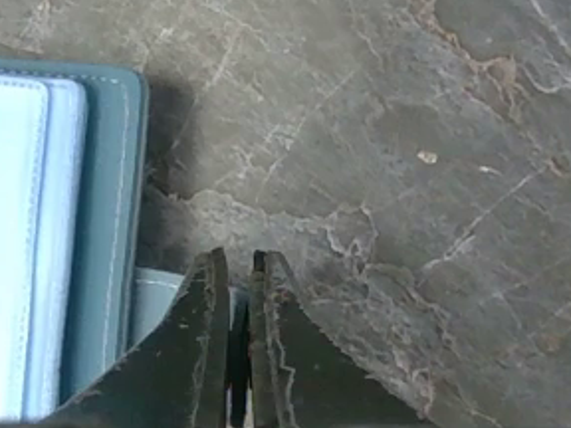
From the lens, the spot at pixel (272, 58) is about eighteen centimetres away.
The spot at pixel (240, 86) sits eighteen centimetres from the camera.
Looking through the camera, the spot at pixel (334, 417) is about eight centimetres away.
In this image, the depth of the spot at pixel (30, 381) is roughly nineteen centimetres.
Looking through the camera, the spot at pixel (22, 66) is about nineteen centimetres away.
The vector from the spot at pixel (30, 381) to the spot at pixel (447, 161) has a length of ten centimetres.
Relative to the camera, the spot at pixel (189, 102) sits at a depth of nineteen centimetres.
